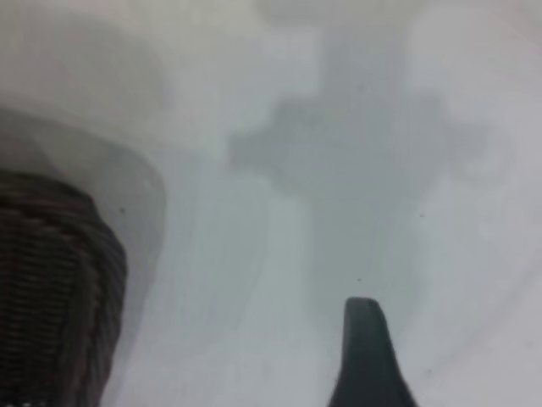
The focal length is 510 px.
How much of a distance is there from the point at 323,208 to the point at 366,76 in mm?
83

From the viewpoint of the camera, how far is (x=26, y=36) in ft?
0.942

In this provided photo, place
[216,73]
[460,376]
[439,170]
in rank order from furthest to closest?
[460,376] > [439,170] > [216,73]

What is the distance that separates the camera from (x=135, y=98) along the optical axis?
30.0 centimetres

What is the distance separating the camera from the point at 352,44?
29.7 centimetres

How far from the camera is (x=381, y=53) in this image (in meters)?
0.299

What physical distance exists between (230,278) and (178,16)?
162mm

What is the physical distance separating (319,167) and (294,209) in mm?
31

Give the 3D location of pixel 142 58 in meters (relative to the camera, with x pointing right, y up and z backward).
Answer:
(-0.070, 0.085, -0.293)

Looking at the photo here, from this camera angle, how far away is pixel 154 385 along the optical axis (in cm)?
35.5

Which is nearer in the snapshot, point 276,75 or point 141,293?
point 276,75

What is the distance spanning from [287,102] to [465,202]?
131mm

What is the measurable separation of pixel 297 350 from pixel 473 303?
12.4 cm

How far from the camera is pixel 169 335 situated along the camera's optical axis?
0.345 meters

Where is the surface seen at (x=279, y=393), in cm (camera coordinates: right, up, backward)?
(0.9, -13.0, -36.3)

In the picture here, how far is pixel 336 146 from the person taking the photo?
0.315 metres

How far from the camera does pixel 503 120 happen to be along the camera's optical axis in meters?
0.316

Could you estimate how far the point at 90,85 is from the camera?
297mm

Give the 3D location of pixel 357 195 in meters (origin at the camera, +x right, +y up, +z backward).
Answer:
(0.058, 0.008, -0.325)

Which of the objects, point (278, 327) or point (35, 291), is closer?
point (35, 291)

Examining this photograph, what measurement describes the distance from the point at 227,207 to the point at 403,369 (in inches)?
6.71

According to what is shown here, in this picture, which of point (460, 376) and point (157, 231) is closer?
point (157, 231)

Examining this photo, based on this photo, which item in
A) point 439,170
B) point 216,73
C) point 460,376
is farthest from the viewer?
point 460,376
